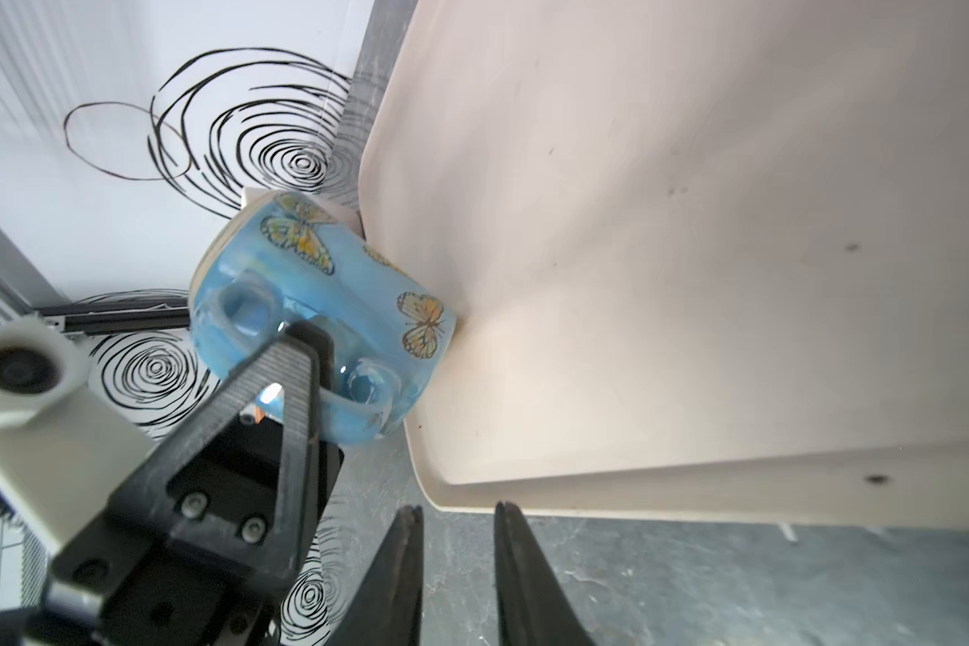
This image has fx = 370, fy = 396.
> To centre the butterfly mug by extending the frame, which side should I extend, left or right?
Left.
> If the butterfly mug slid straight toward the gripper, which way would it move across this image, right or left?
Right.
